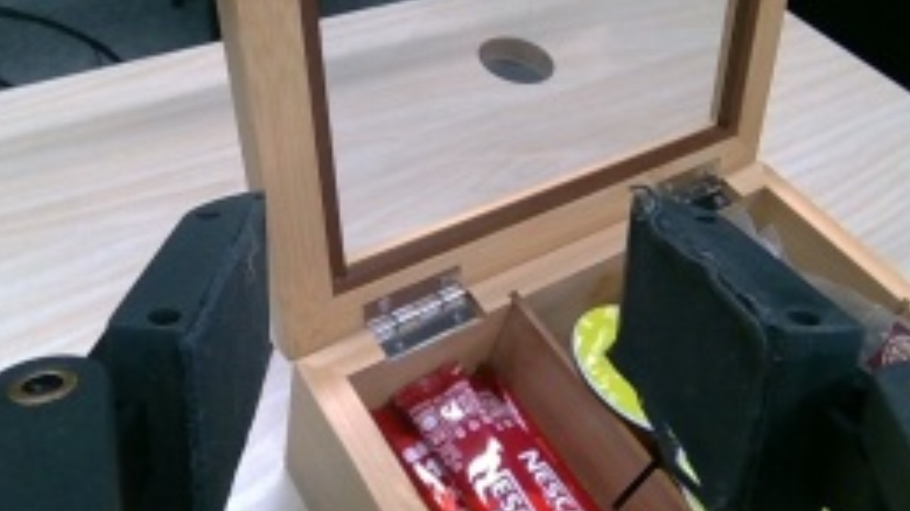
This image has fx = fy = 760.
Not the length, the width: how wide is the hinge?

Around 1.8 cm.

Depth estimate for the hinge, please.

Around 25.3 cm.

